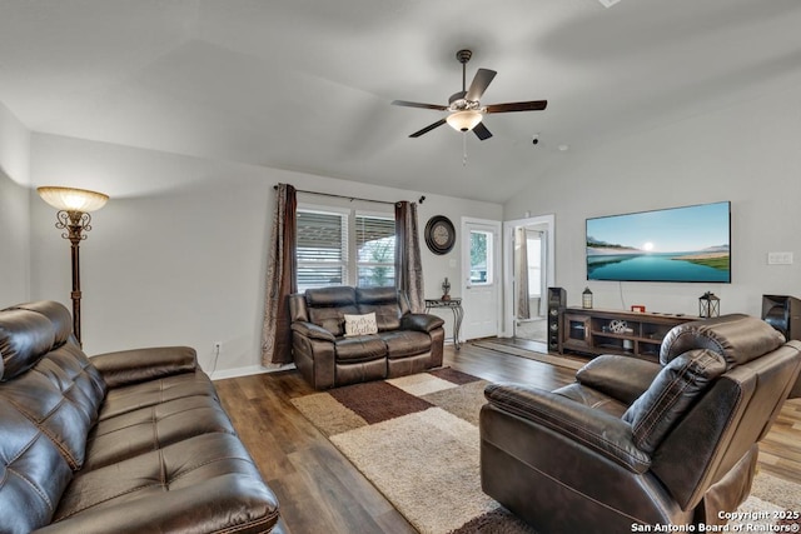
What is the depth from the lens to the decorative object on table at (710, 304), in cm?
399.8
